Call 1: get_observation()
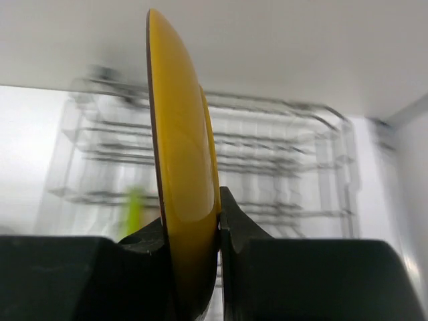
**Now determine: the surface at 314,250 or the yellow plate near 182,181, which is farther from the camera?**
The yellow plate near 182,181.

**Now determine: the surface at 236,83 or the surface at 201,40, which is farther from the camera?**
The surface at 236,83.

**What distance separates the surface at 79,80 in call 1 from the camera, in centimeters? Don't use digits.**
Forty-four centimetres.

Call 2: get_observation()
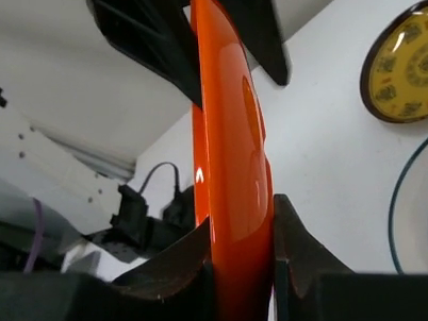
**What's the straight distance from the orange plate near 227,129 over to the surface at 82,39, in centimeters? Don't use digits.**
Seventy centimetres.

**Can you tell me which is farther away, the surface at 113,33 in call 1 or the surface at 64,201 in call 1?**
The surface at 64,201 in call 1.

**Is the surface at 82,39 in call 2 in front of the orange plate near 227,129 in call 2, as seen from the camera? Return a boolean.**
False

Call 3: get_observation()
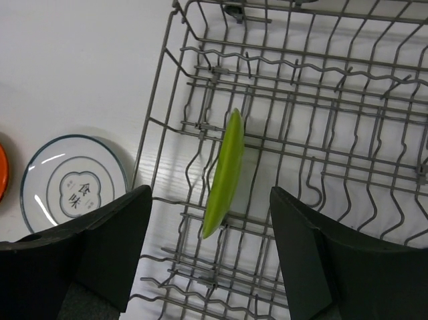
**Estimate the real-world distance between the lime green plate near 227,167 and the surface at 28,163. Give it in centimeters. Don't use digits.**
Thirty-five centimetres.

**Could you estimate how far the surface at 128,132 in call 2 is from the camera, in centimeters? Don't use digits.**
Ninety-two centimetres.

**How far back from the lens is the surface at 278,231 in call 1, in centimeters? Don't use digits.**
Forty-five centimetres.

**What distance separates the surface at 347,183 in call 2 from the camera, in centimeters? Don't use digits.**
Forty-three centimetres.

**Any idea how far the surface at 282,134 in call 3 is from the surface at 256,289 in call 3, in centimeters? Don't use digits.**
Twenty-two centimetres.

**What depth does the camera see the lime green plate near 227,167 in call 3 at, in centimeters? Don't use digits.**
Twenty-four centimetres.

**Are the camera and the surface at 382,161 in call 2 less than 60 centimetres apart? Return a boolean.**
True

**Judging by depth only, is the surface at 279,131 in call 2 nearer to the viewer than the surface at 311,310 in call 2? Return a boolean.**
False

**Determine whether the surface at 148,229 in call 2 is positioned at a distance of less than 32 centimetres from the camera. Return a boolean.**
False

